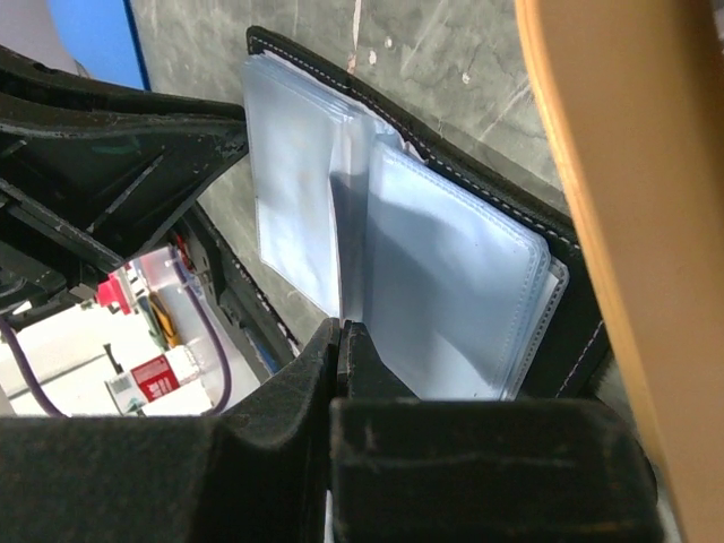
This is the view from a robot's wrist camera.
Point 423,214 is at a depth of 5.2 in.
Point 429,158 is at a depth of 5.0 in.
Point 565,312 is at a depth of 4.3 in.
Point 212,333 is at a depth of 19.4 in.
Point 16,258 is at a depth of 7.2 in.
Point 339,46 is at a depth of 5.9 in.
